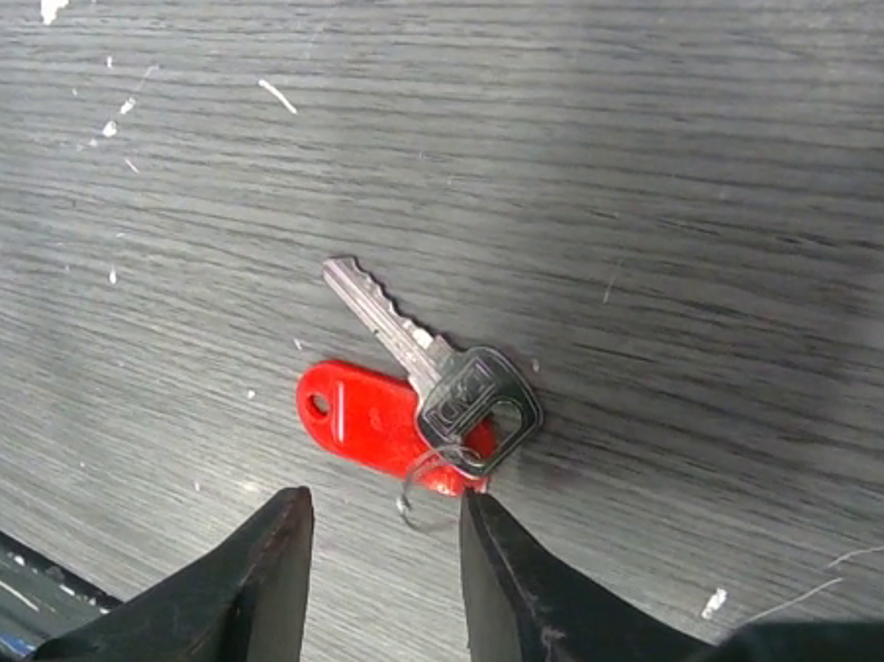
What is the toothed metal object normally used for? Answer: It is used to open and close a lock.
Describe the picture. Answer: A metal key with a red plastic tag lies on a scuffed dark wood-grain surface, with two black gripper fingers at the bottom.
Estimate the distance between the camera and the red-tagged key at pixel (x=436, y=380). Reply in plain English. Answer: Close to 15.0 cm.
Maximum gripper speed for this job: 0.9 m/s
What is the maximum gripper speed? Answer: The maximum gripper speed is 0.9 m/s.
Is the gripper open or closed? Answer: It is open.
